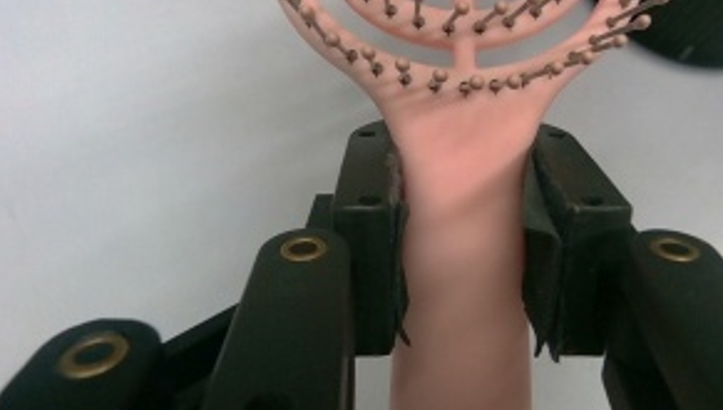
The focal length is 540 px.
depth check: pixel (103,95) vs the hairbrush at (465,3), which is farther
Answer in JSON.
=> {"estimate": "pixel (103,95)"}
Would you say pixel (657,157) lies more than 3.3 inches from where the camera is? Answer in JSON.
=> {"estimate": true}
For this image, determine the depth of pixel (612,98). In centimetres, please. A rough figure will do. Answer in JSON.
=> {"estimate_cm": 16}
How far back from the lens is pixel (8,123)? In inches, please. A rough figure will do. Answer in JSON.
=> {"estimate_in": 6}
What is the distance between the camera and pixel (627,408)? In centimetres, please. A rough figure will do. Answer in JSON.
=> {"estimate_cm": 7}
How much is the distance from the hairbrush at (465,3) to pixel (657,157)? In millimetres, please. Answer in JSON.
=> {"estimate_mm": 102}
